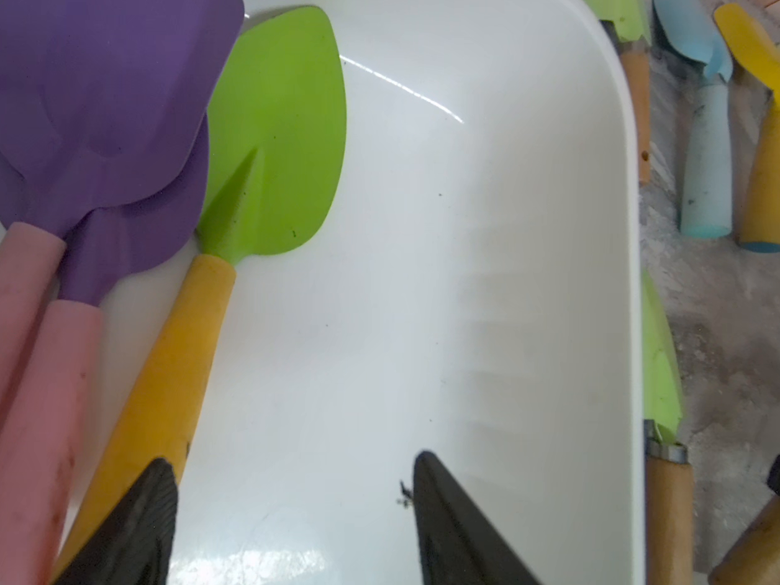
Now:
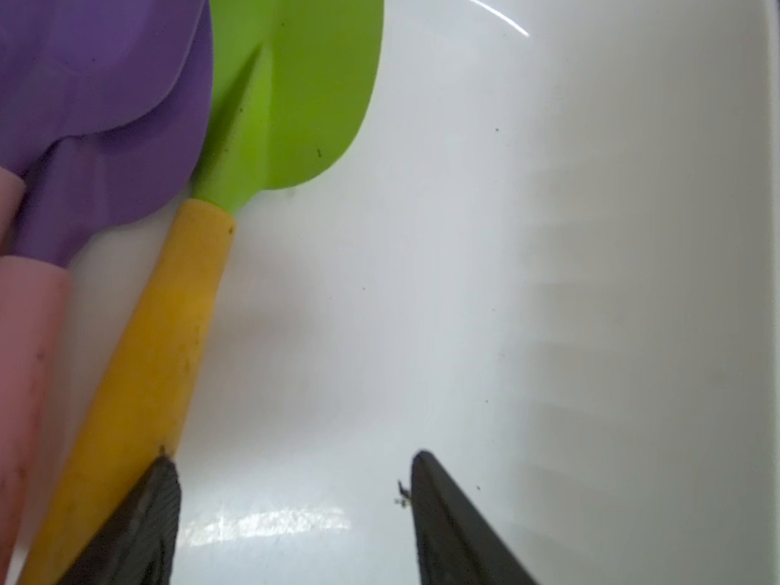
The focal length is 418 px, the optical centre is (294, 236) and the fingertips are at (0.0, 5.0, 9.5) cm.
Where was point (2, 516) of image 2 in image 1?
[59, 493]
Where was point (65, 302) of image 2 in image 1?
[99, 333]
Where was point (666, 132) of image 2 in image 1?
[562, 203]
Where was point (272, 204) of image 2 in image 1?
[261, 264]
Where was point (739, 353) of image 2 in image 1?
[609, 376]
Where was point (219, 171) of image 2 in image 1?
[228, 236]
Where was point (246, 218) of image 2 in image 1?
[242, 272]
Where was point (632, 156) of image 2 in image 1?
[539, 221]
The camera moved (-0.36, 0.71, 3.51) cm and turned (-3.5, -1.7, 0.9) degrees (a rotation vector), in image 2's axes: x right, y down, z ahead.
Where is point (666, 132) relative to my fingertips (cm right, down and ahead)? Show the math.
In image 1: (562, 203)
Lens distortion: small
Corrected for the turn = (562, 203) rotated by (3.5, 1.7, -0.9) degrees = (581, 172)
Parallax in x = 581 - 666 = -85 px
Pixels from centre = 581 - 294 = 287 px
Depth = (focal length * move right - pixels from centre * move ahead) / parallax = (418 * (-0.36) - 287 * 3.51) / (-85) = (-150.48 - 1007.37) / (-85) = -1157.85 / (-85) = 13.6 cm
Right of the camera ~ 12.2 cm
Down from the camera ~ -3.2 cm
From the fingertips = (right, down, depth) - fingertips = (12.2, -3.2, 13.6) - (0.0, 5.0, 9.5) = (12.2, -8.2, 4.1) cm
If I closed now, would that point be between the fingertips? no
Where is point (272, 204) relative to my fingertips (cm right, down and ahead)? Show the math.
In image 1: (261, 264)
Lens distortion: small, but non-square pixels can throw off triangulation
Depth by eye ~ 13.2 cm
Right of the camera = (x - centre x) * depth / focal length = (272 - 294) * 13.2 / 418 = -0.7 cm
Down from the camera = (y - centre y) * depth / focal length = (204 - 236) * 13.2 / 418 = -1.0 cm
From the fingertips = (right, down, depth) - fingertips = (-0.7, -1.0, 13.2) - (0.0, 5.0, 9.5) = (-0.7, -6.0, 3.7) cm
If I closed now, would that point be between the fingertips? no
